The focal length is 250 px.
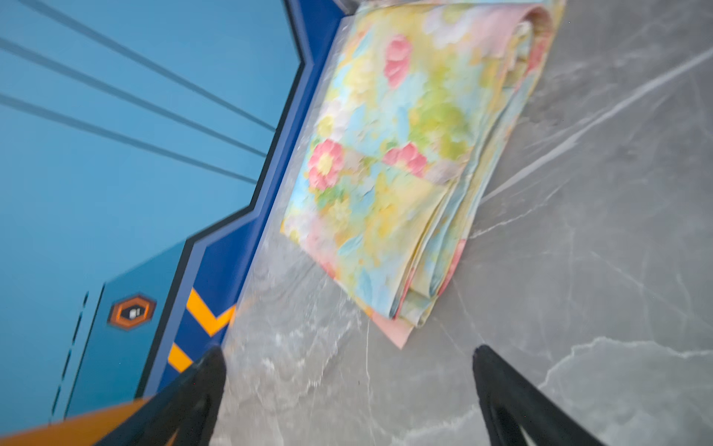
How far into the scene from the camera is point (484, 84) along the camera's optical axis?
0.468 feet

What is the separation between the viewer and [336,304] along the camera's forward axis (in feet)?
0.790

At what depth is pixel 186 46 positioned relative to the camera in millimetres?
255

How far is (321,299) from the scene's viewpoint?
255mm

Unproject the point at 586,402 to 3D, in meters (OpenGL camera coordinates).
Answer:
(0.119, -0.087, -0.124)

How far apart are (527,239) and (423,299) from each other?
2.83 inches

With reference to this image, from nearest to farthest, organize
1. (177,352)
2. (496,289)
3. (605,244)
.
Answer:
(605,244) → (496,289) → (177,352)

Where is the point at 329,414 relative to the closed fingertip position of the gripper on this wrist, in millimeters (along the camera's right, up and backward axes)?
(-15, -115, -128)

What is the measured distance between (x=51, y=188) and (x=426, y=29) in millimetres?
344

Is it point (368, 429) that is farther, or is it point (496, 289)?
point (368, 429)

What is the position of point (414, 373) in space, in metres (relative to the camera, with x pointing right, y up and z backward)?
(0.048, -0.107, -0.181)

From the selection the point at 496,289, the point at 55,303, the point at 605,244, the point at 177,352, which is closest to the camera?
the point at 605,244

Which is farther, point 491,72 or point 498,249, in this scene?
point 498,249

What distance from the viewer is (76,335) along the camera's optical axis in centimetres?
27.8

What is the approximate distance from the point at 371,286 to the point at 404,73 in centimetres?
15.6

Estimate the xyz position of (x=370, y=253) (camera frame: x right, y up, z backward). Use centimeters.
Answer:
(1.7, -2.8, -19.7)

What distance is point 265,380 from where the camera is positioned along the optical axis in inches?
11.34

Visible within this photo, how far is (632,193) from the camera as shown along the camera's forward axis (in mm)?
127

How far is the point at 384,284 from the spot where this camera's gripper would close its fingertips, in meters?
0.088

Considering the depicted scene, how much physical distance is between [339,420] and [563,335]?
0.590 ft

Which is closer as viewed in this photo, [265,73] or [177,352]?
[265,73]

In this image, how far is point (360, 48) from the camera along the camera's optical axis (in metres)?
0.229

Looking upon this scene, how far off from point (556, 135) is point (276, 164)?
12.31 inches

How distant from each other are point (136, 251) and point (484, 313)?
0.355 meters

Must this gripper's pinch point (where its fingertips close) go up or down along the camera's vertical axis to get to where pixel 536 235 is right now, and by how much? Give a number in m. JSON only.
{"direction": "up", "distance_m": 0.039}

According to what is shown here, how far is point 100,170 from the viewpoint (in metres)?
0.245

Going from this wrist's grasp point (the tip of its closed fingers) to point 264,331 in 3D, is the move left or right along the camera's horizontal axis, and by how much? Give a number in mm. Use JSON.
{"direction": "left", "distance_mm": 101}
